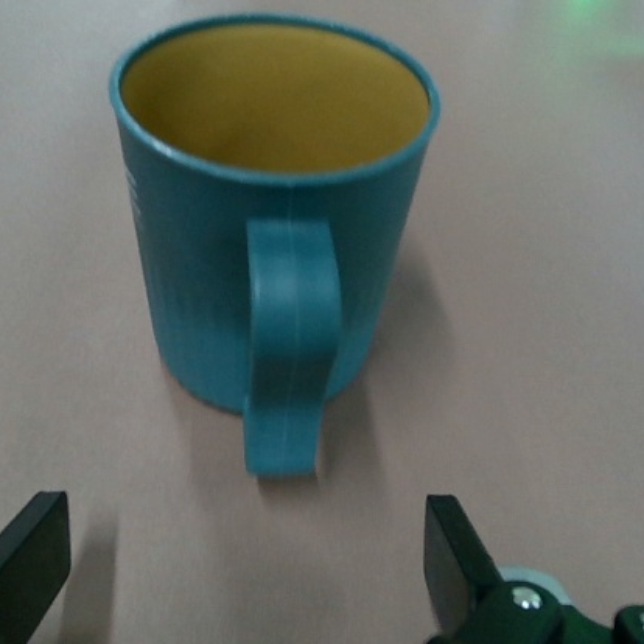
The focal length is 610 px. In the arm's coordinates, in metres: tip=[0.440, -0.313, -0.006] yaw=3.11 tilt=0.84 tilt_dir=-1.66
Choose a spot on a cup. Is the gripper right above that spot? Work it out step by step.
Cup: at (277, 129)
Where the gripper would land: (250, 505)
Offset right in the picture ≈ 0.005 m
Offset up in the picture ≈ 0.101 m
Picture right, in the arm's axes = (cos(yaw), sin(yaw)) = (cos(3.11), sin(3.11)) = (-1.000, 0.032)
Picture up, in the arm's axes = (-sin(yaw), cos(yaw)) = (-0.032, -1.000)
Move = offset right · picture right + offset up · picture up = 0.005 · (-1.000, 0.032) + 0.101 · (-0.032, -1.000) = (-0.008, -0.101) m
Goal = tip + move = (0.440, -0.313) + (-0.008, -0.101) = (0.432, -0.414) m
Distance to move = √((-0.008)² + (-0.101)²) = 0.101 m
Lined up (within 0.02 m)? 0.101 ≥ 0.02, so no
